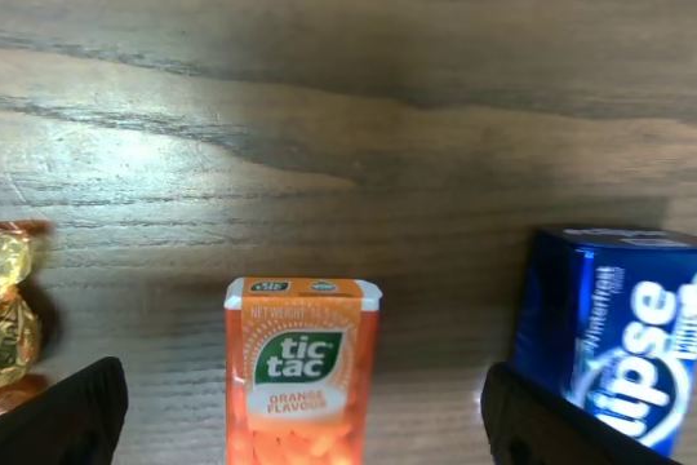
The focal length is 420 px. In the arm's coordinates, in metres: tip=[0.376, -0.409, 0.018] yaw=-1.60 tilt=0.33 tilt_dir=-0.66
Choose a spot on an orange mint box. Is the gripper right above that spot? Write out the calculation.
Orange mint box: at (305, 368)
Going straight down, the gripper lands at: (294, 378)
Offset right in the picture ≈ 0.003 m
Offset up in the picture ≈ 0.002 m
Picture right, in the arm's axes = (cos(yaw), sin(yaw)) = (cos(-1.60), sin(-1.60)) = (-0.029, -1.000)
Picture up, in the arm's axes = (-sin(yaw), cos(yaw)) = (1.000, -0.029)
Move = offset right × picture right + offset up × picture up = 0.003 × (-0.029, -1.000) + 0.002 × (1.000, -0.029) = (0.002, -0.003) m
New position = tip + move = (0.376, -0.409) + (0.002, -0.003) = (0.378, -0.412) m
Distance to move = √(0.002² + (-0.003)²) = 0.004 m
Lined up (within 0.02 m)? 0.004 < 0.02, so yes
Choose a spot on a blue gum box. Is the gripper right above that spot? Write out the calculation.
Blue gum box: at (615, 337)
Going straight down, the gripper lands at: (294, 378)
Offset right in the picture ≈ 0.077 m
Offset up in the picture ≈ 0.009 m
Picture right, in the arm's axes = (cos(yaw), sin(yaw)) = (cos(-1.60), sin(-1.60)) = (-0.029, -1.000)
Picture up, in the arm's axes = (-sin(yaw), cos(yaw)) = (1.000, -0.029)
Move = offset right × picture right + offset up × picture up = 0.077 × (-0.029, -1.000) + 0.009 × (1.000, -0.029) = (0.007, -0.077) m
New position = tip + move = (0.376, -0.409) + (0.007, -0.077) = (0.383, -0.486) m
Distance to move = √(0.007² + (-0.077)²) = 0.077 m
Lined up (within 0.02 m)? 0.077 ≥ 0.02, so no
